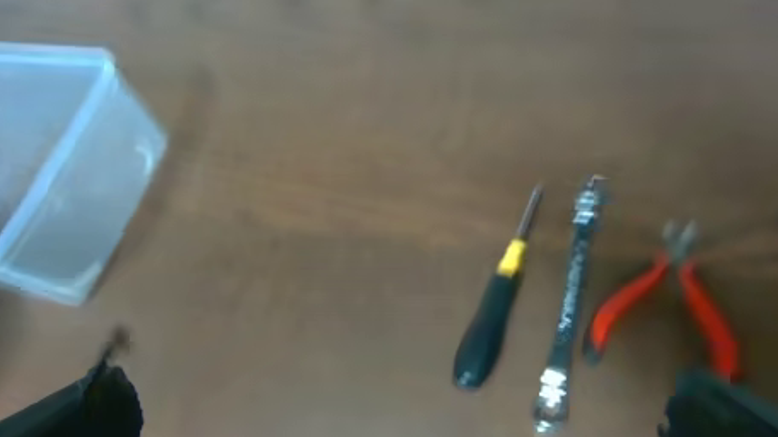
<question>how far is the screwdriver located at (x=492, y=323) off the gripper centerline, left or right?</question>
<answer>5.7 cm right</answer>
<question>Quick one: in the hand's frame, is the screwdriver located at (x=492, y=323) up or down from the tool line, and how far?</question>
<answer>13.3 cm down</answer>
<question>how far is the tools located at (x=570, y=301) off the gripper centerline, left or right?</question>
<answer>10.8 cm right</answer>
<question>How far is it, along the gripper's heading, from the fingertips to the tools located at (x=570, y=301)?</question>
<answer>22.2 cm</answer>
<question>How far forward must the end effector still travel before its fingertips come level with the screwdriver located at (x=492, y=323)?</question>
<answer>20.9 cm</answer>
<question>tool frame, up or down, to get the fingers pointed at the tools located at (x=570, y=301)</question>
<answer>down</answer>
